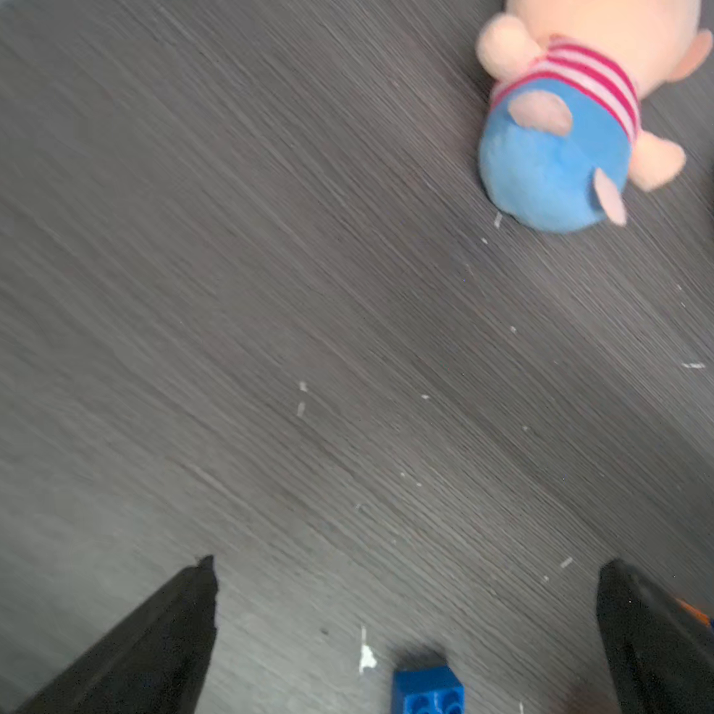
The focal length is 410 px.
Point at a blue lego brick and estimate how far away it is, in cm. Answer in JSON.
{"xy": [429, 703], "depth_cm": 19.5}
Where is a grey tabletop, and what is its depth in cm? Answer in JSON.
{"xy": [117, 320], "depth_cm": 19.2}
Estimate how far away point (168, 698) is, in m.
0.083
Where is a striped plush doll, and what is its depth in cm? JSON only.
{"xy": [566, 116], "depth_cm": 19.4}
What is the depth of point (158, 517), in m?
0.185
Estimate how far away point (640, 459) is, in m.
0.281
